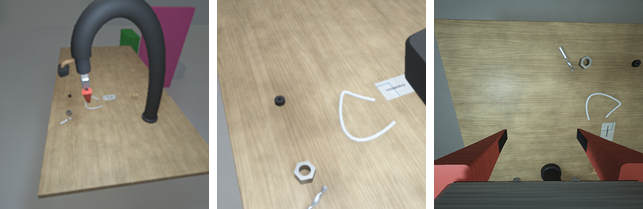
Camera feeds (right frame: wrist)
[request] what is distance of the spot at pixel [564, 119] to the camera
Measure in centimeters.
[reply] 39.0
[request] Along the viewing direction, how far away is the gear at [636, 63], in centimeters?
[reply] 33.0
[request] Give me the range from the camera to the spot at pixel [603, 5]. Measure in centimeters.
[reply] 78.9
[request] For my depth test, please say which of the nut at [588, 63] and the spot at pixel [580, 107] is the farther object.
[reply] spot at pixel [580, 107]
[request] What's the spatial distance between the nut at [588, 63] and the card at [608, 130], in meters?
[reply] 0.279
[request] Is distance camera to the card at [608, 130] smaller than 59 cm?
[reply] yes
